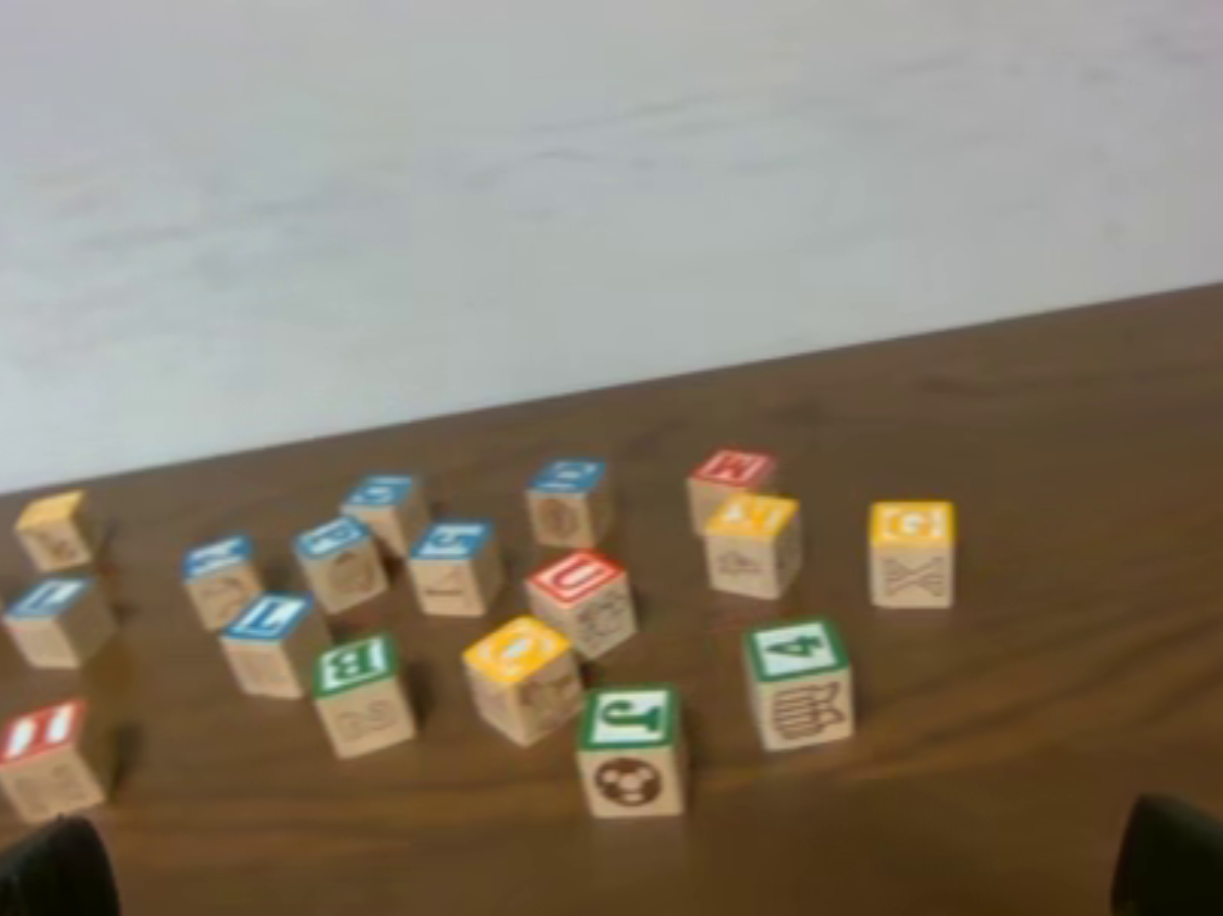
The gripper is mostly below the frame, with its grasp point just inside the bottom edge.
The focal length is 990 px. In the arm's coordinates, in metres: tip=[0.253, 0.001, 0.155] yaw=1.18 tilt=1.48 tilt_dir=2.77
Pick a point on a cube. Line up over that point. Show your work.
Cube: at (798, 655)
Spot straight below the gripper: below the image
Error right in the image ≈ 0.042 m
Error up in the image ≈ 0.201 m
Image right, in the arm's axes = (cos(yaw), sin(yaw)) = (cos(1.18), sin(1.18)) = (0.381, 0.925)
Image up, in the arm's axes = (-sin(yaw), cos(yaw)) = (-0.925, 0.381)
Move = error right · image right + error up · image up = 0.042 · (0.381, 0.925) + 0.201 · (-0.925, 0.381) = (-0.170, 0.115) m
Goal = tip + move = (0.253, 0.001) + (-0.170, 0.115) = (0.083, 0.116) m
Length of the move = √((-0.170)² + 0.115²) = 0.205 m
Already lined up (within 0.02 m)? 0.205 ≥ 0.02, so no
